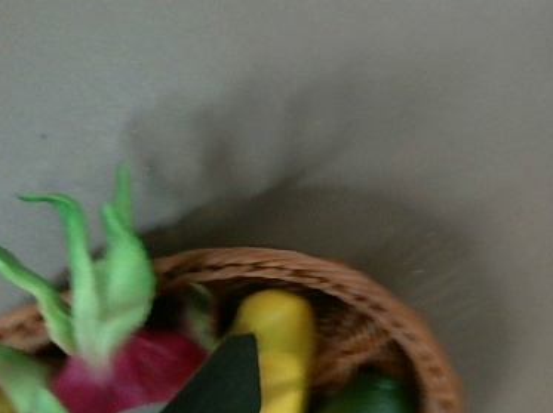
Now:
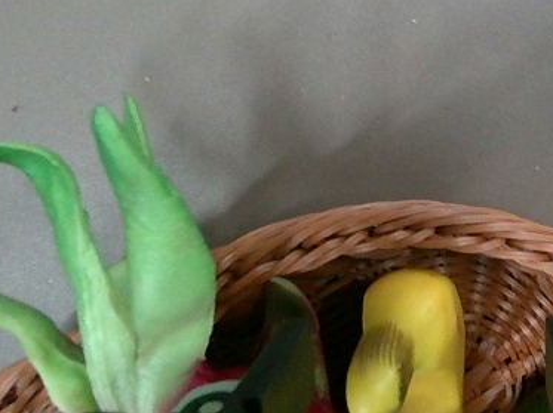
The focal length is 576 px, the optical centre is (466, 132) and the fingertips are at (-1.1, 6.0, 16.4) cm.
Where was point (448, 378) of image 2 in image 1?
[293, 358]
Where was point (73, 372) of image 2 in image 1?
[64, 321]
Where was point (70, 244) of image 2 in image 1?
[73, 252]
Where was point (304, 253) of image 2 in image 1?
[214, 271]
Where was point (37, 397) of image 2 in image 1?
[39, 330]
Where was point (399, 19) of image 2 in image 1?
[310, 120]
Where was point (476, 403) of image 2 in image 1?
[322, 375]
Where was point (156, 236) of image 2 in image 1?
[124, 262]
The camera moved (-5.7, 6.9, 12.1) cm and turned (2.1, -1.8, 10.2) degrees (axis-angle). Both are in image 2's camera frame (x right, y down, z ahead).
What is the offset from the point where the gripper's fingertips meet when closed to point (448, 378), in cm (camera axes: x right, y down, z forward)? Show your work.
In image 1: (293, 358)
Lens distortion: small
Without the rotation = (293, 358) rotated by (-2.1, 1.8, -10.2) degrees = (355, 407)
Disparity in x = 355 - 448 = -93 px
Pixels from centre = 355 - 466 = -111 px
Depth = (focal length * move right - pixels from centre * move ahead) / disparity = (576 * (-5.7) - (-111) * 12.1) / (-93) = (-3283.2 - (-1343.1)) / (-93) = -1940.1 / (-93) = 20.9 cm
Right of the camera = (x - centre x) * depth / focal length = (448 - 466) * 20.9 / 576 = -0.7 cm
Down from the camera = (y - centre y) * depth / focal length = (378 - 132) * 20.9 / 576 = 8.9 cm
From the fingertips = (right, down, depth) - fingertips = (-0.7, 8.9, 20.9) - (-1.1, 6.0, 16.4) = (0.4, 2.9, 4.5) cm
Between the fingers? no
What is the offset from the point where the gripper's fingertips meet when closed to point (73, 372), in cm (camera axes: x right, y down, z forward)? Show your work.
In image 1: (64, 321)
Lens distortion: small
Without the rotation = (64, 321) rotated by (-2.1, 1.8, -10.2) degrees = (126, 407)
Disparity in x = 126 - 73 = 53 px
Pixels from centre = 126 - 466 = -340 px
Depth = (focal length * move right - pixels from centre * move ahead) / disparity = (576 * (-5.7) - (-340) * 12.1) / 53 = (-3283.2 - (-4114)) / 53 = 830.8 / 53 = 15.7 cm
Right of the camera: about -10.9 cm
Down from the camera: about 6.6 cm
From the fingertips = (right, down, depth) - fingertips = (-10.9, 6.6, 15.7) - (-1.1, 6.0, 16.4) = (-9.8, 0.6, -0.7) cm
Between the fingers? no
